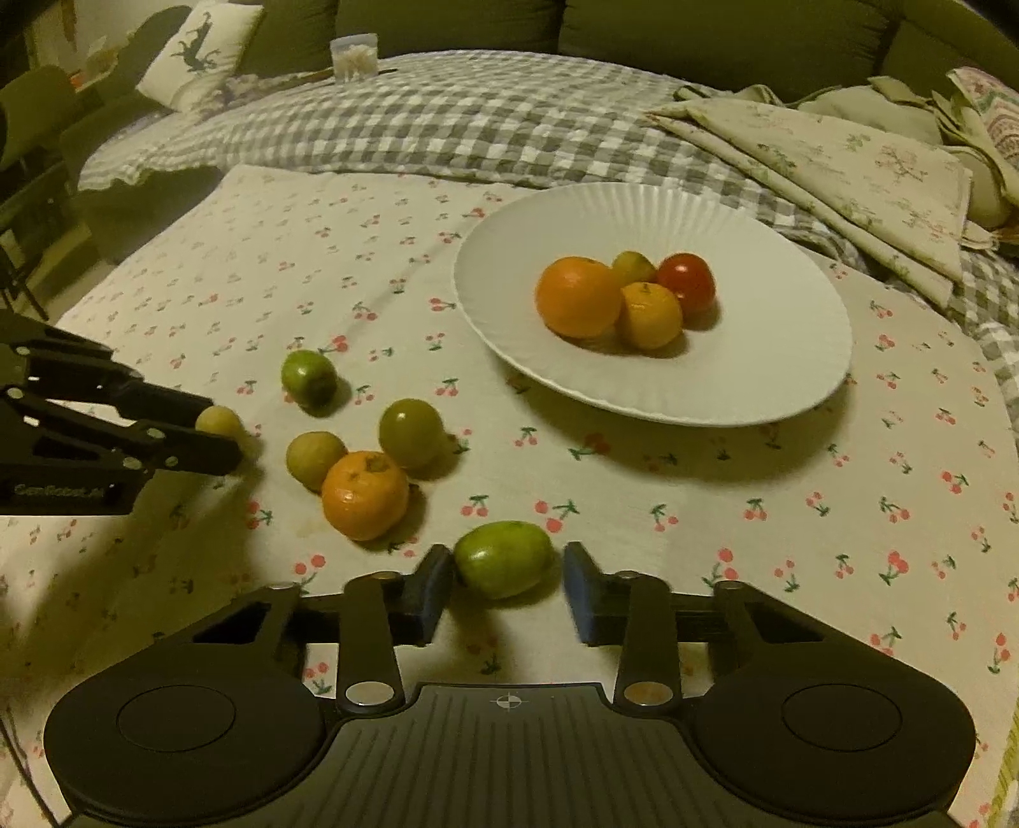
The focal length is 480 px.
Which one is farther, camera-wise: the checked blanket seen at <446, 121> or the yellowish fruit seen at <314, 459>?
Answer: The checked blanket.
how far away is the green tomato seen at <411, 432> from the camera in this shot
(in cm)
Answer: About 18.5 centimeters.
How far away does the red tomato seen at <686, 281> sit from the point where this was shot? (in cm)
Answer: About 22.7 centimeters.
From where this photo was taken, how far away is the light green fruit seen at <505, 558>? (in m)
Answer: About 0.137 meters.
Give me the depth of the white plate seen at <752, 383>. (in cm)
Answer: About 19.4 centimeters.
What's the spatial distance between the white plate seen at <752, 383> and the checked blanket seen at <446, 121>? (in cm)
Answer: About 36.4 centimeters.
